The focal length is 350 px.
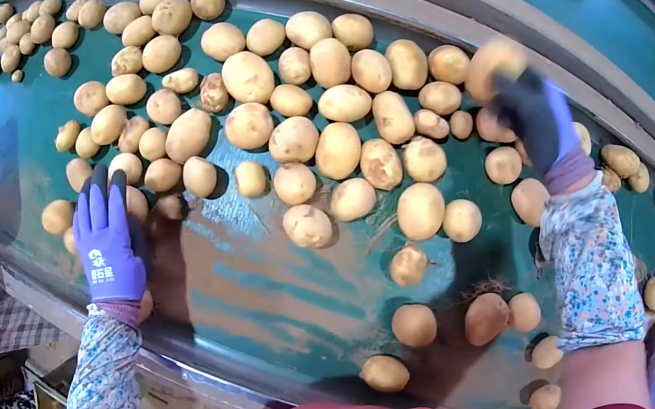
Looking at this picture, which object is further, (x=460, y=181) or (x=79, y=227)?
(x=460, y=181)

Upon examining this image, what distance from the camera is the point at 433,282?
424 mm

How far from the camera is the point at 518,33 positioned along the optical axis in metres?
0.377

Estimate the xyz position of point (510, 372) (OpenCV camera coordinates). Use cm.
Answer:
(27.9, 24.5, 41.9)

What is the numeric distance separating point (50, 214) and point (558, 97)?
0.647 m

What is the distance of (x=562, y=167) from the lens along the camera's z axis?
0.879 feet

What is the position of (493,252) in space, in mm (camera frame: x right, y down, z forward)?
(226, 61, 427)

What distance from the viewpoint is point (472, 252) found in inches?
16.83

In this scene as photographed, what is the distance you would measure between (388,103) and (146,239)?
14.14 inches

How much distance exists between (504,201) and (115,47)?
65.1cm

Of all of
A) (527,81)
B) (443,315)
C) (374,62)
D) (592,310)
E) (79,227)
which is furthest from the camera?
(443,315)

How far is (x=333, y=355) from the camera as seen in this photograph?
0.416m

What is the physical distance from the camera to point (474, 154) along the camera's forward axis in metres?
0.431

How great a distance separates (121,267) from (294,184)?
0.710 ft

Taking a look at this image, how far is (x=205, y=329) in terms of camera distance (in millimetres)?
413

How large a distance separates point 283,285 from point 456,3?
43.8 centimetres

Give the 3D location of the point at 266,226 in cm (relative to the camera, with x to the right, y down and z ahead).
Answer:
(-7.6, 2.7, 43.1)

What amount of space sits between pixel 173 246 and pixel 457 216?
365 mm

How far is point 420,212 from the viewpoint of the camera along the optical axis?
38.6cm

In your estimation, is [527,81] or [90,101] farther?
[90,101]

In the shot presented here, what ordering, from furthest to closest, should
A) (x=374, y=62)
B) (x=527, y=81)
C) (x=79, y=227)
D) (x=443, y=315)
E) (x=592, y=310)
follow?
(x=443, y=315) → (x=374, y=62) → (x=79, y=227) → (x=527, y=81) → (x=592, y=310)

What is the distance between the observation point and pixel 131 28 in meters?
0.403
